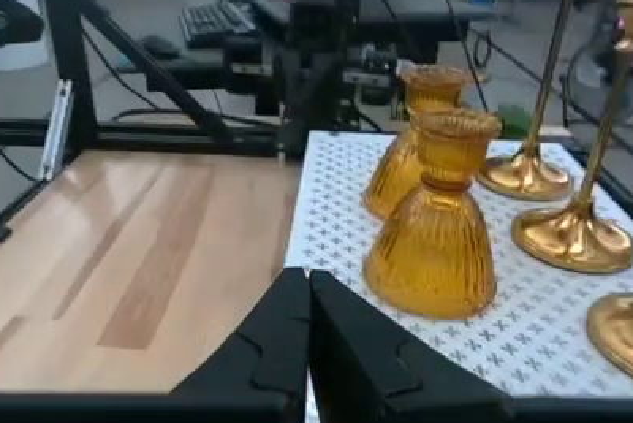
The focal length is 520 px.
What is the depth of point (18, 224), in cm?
59.1
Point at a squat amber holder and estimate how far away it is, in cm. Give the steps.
Location: (428, 265)
Edges: (428, 315), (434, 114)
Apparent size = sqrt((434 - 428)**2 + (315 - 114)**2) = 201 px
Actual size ~ 9.6 cm
Depth = focal length * actual size / apparent size = 520 * 9.6 / 201 = 24.8 cm
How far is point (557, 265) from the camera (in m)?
0.28
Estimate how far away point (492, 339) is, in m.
0.23
